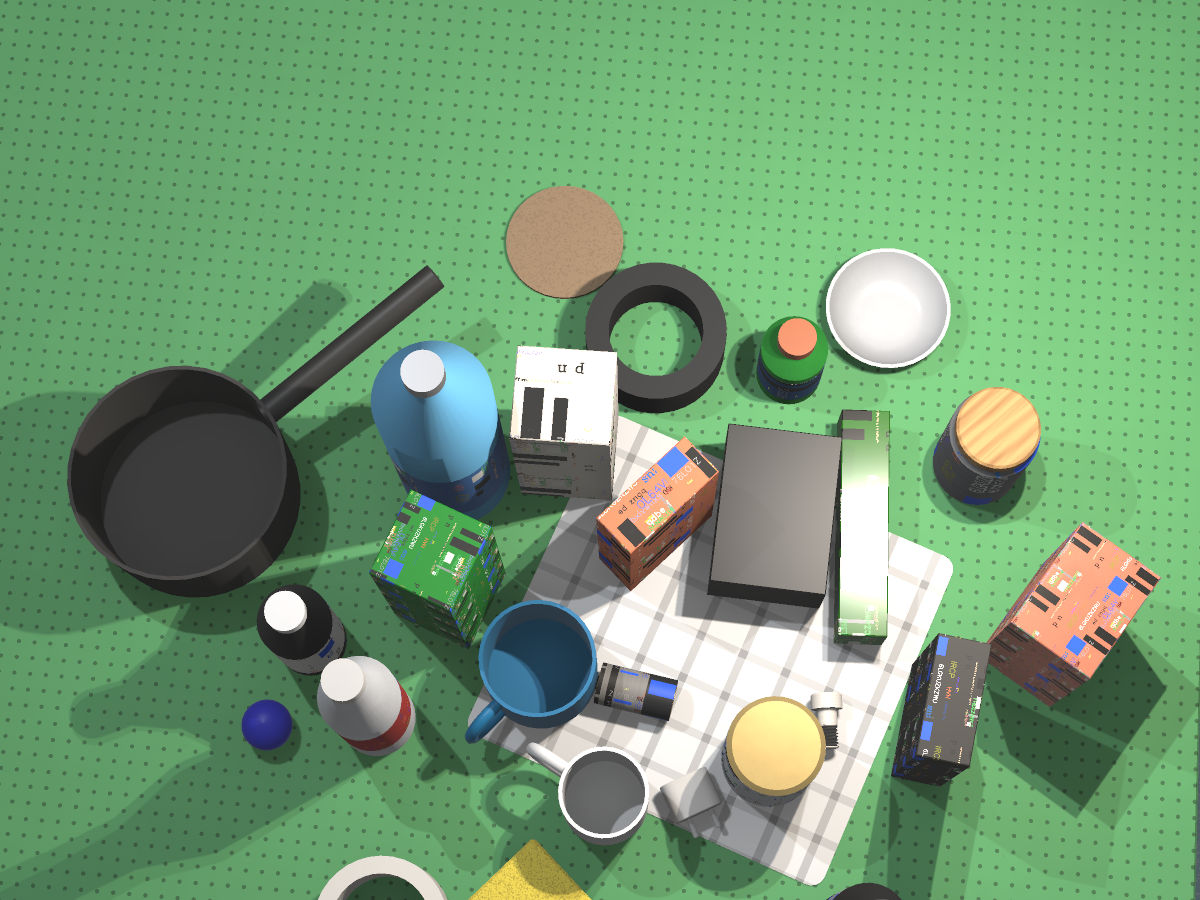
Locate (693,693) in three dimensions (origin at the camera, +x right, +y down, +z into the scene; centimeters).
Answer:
(7.4, 19.3, 183.4)

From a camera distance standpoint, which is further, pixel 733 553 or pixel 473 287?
pixel 473 287

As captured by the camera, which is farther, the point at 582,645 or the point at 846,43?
the point at 846,43

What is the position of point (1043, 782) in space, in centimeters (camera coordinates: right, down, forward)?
(34.8, 26.1, 181.5)

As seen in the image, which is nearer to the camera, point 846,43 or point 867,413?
point 867,413

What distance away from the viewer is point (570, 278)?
6.269 ft

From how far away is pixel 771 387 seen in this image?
1857 millimetres

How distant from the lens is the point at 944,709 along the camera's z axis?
5.446 ft

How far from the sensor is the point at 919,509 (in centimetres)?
186.6

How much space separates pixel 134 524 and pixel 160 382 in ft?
0.407

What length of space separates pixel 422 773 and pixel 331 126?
1.802 feet

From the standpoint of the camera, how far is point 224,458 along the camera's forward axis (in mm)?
1880

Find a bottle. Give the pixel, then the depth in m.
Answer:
(301, 629), 1.719 m

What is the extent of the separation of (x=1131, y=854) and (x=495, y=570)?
54.3 centimetres

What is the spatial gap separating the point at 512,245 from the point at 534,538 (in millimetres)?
248

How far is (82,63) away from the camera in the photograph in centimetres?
196.5

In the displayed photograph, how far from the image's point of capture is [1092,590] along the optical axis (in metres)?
1.678

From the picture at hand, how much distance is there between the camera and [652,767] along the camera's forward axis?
182.1 centimetres
